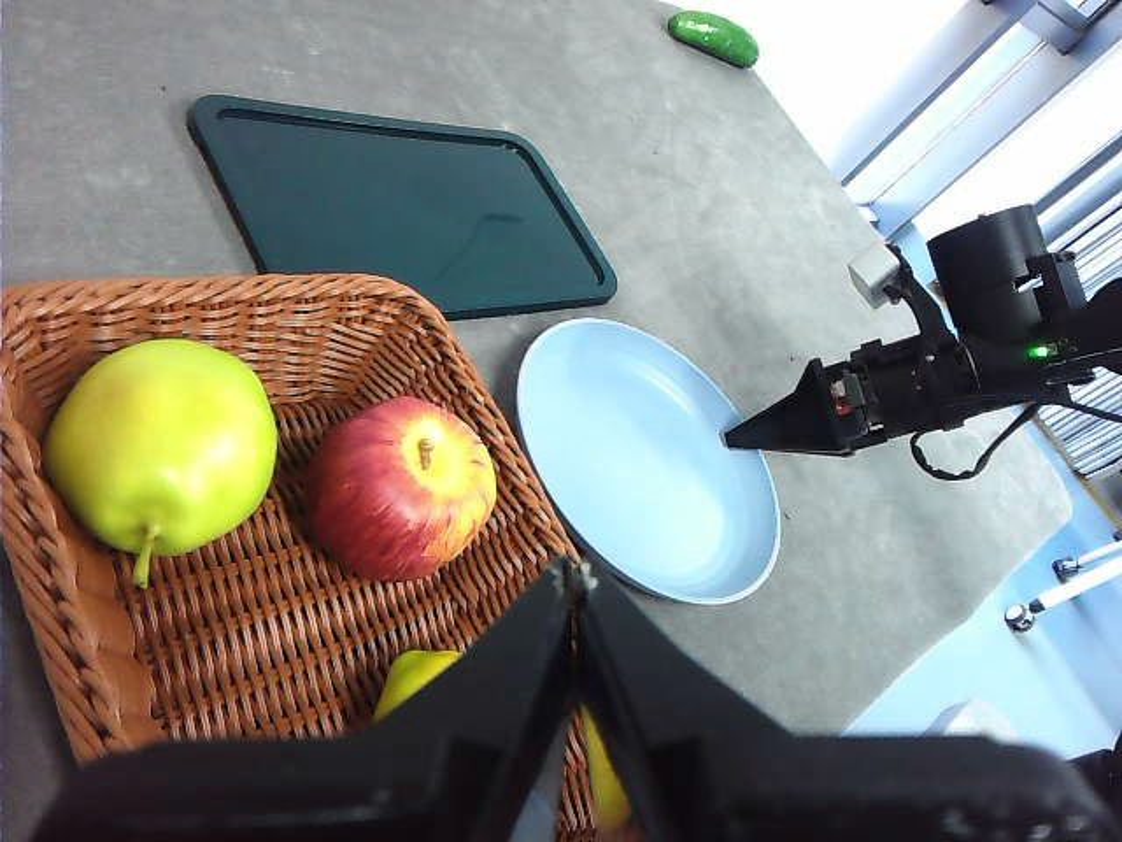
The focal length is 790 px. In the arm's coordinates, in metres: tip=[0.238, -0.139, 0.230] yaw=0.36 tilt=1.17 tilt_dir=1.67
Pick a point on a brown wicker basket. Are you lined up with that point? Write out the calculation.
Brown wicker basket: pixel (251, 639)
Spot straight below the gripper: below the picture
Gap right in the picture ≈ -0.021 m
Gap up in the picture ≈ 0.075 m
Picture right, in the arm's axes = (cos(yaw), sin(yaw)) = (cos(0.36), sin(0.36)) = (0.936, 0.352)
Picture up, in the arm's axes = (-sin(yaw), cos(yaw)) = (-0.352, 0.936)
Move = gap right × picture right + gap up × picture up = -0.021 × (0.936, 0.352) + 0.075 × (-0.352, 0.936) = (-0.046, 0.063) m
New position = tip + move = (0.238, -0.139) + (-0.046, 0.063) = (0.192, -0.076) m
Distance to move = √((-0.046)² + 0.063²) = 0.078 m
Lined up (within 0.02 m)? 0.078 ≥ 0.02, so no
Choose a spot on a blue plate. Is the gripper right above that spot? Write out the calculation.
Blue plate: pixel (621, 420)
Spot straight below the gripper: below the picture
Gap right in the picture ≈ 0.166 m
Gap up in the picture ≈ 0.284 m
Picture right, in the arm's axes = (cos(yaw), sin(yaw)) = (cos(0.36), sin(0.36)) = (0.936, 0.352)
Picture up, in the arm's axes = (-sin(yaw), cos(yaw)) = (-0.352, 0.936)
Move = gap right × picture right + gap up × picture up = 0.166 × (0.936, 0.352) + 0.284 × (-0.352, 0.936) = (0.055, 0.324) m
New position = tip + move = (0.238, -0.139) + (0.055, 0.324) = (0.293, 0.185) m
Distance to move = √(0.055² + 0.324²) = 0.329 m
Lined up (within 0.02 m)? 0.329 ≥ 0.02, so no
